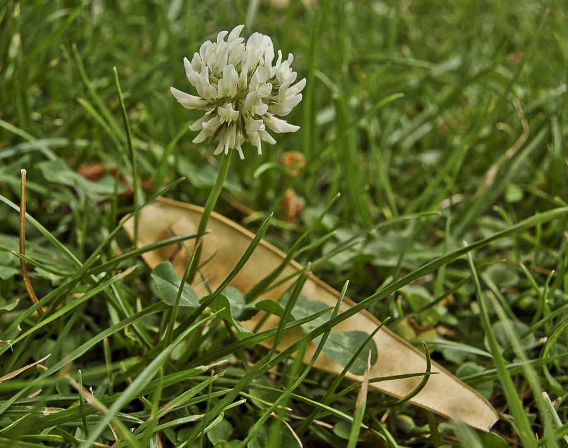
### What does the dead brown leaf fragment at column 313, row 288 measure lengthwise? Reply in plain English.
It measures roughly 71 mm.

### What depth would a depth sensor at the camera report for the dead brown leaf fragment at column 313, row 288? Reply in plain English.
About 160 mm from the camera.

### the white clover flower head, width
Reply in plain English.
I'd say 19 mm.

